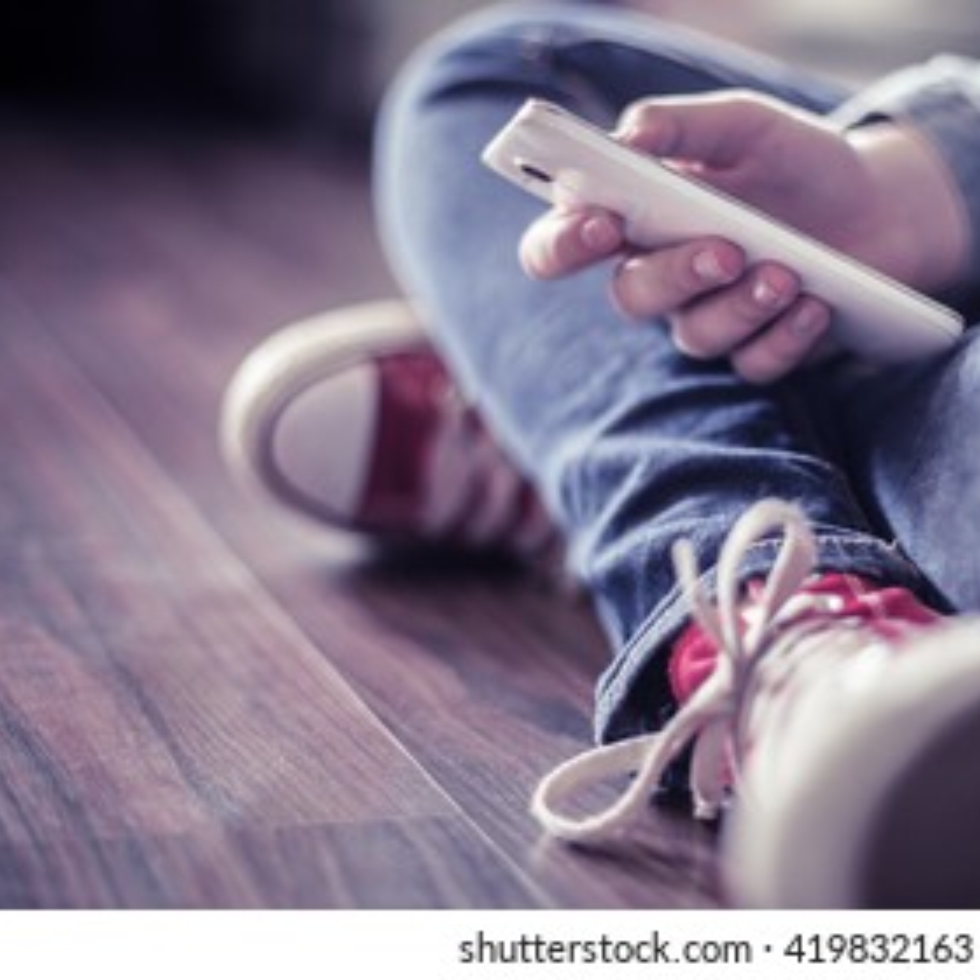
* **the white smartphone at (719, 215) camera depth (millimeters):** 790
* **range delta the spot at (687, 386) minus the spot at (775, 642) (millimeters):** 113
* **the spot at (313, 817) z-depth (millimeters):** 780
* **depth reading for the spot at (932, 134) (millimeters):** 889
